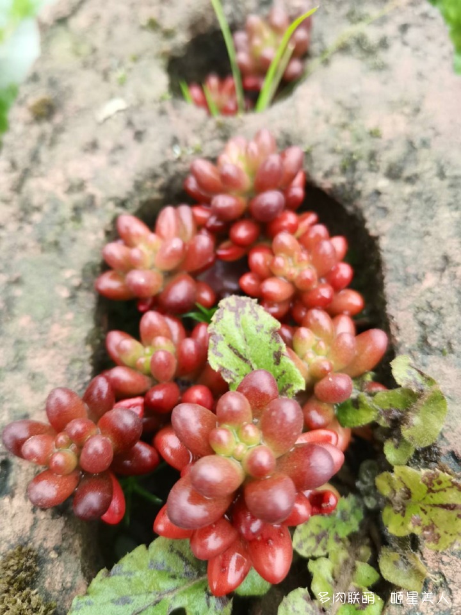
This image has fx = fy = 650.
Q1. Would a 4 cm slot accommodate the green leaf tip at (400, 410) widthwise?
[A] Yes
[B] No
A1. A

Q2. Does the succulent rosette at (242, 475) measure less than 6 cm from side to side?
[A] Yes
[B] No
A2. A

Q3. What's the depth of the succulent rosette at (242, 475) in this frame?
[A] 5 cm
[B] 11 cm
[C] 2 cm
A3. B

